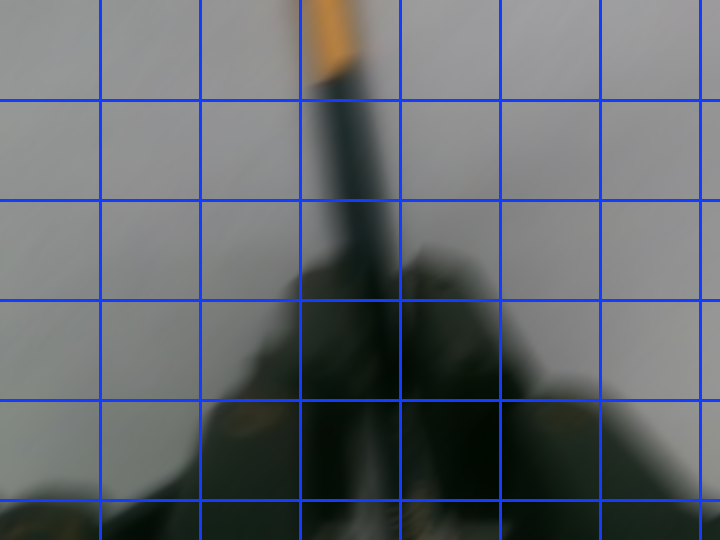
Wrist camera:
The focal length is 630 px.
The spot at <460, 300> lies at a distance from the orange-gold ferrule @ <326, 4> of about 5.5 centimetres.
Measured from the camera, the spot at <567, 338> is 11.7 centimetres away.
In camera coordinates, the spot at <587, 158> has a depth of 11.6 centimetres.
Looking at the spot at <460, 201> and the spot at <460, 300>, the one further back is the spot at <460, 201>.
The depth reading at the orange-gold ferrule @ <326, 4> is 10.4 centimetres.
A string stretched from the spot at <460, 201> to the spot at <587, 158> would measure 2.5 centimetres.
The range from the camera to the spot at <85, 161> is 10.1 centimetres.
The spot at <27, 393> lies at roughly 10.2 centimetres from the camera.
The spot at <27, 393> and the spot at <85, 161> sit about 4.0 centimetres from each other.
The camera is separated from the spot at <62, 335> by 10.2 centimetres.
